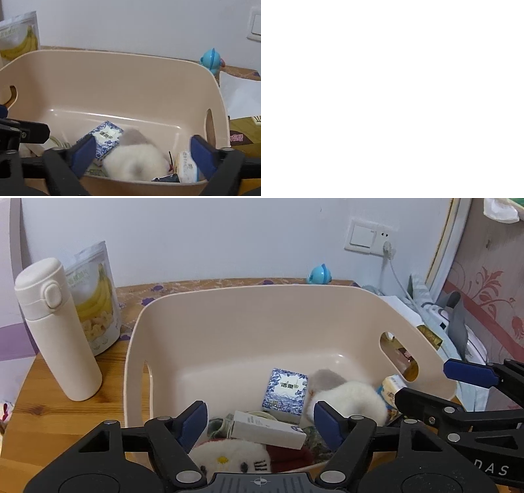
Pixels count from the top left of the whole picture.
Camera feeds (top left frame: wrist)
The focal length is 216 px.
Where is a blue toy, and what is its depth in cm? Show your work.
Pixel: (212, 59)
Opposite edges: (204, 53), (220, 67)
Apparent size = √((220 - 204)² + (67 - 53)²) = 21 px
Real size ≈ 5.0 cm
Depth = focal length · real size / apparent size = 216 · 5.0 / 21 = 51.4 cm
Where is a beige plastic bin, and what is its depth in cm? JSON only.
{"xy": [119, 71], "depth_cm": 32.3}
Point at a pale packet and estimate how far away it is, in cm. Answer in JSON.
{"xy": [187, 167], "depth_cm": 21.0}
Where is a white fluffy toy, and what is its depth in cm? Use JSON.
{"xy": [134, 160], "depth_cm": 23.8}
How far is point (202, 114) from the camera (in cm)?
28.8
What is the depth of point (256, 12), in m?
0.481
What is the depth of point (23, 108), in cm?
31.4
